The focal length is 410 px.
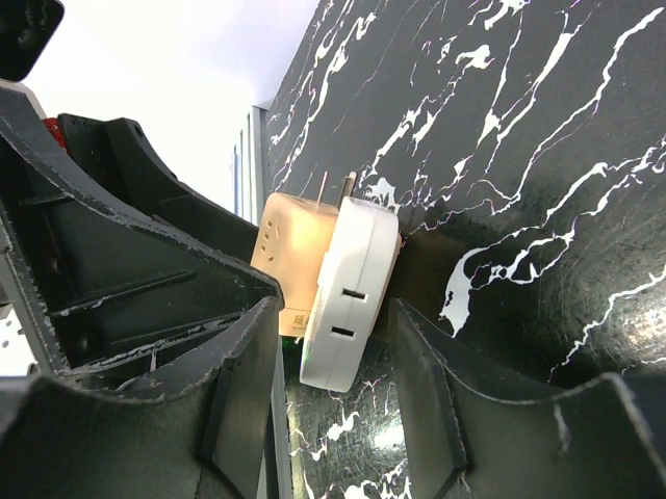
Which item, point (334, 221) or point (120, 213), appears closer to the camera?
point (120, 213)

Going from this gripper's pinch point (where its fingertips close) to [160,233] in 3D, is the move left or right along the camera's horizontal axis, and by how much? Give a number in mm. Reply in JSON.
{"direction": "left", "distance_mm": 62}

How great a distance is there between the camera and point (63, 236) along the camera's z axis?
14.5 cm

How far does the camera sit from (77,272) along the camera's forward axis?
148 mm

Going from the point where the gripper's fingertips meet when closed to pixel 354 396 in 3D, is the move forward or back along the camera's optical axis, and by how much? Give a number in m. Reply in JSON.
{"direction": "forward", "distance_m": 0.065}

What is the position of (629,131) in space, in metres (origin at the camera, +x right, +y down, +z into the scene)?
(0.083, -0.035, 0.114)

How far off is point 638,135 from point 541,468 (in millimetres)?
106

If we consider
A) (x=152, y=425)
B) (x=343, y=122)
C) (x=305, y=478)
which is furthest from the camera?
(x=343, y=122)

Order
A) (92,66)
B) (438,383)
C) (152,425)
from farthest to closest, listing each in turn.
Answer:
1. (92,66)
2. (438,383)
3. (152,425)

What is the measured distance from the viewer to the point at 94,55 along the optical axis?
1.444 ft

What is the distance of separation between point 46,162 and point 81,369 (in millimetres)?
72

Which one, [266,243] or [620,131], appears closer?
[620,131]

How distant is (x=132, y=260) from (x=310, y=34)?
0.989 feet

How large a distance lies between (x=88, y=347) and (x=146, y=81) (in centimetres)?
42.2

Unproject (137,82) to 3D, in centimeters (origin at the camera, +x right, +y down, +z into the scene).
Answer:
(-23.4, -20.2, 47.5)

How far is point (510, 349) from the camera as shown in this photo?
0.448 ft

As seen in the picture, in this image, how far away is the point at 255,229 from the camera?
9.18 inches

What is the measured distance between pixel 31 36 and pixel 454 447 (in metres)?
0.228

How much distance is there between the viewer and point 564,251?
125 mm

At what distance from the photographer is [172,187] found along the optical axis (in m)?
0.226

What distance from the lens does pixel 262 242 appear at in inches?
7.80

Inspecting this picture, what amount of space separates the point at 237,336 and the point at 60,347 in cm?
7.9

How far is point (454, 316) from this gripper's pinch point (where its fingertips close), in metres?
0.050

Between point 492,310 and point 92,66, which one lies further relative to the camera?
point 92,66

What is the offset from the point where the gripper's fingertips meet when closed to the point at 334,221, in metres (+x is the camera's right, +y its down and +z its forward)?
(0.001, -0.032, 0.018)

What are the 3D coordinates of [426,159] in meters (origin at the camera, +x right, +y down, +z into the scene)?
(0.042, -0.045, 0.193)

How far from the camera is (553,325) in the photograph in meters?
0.125
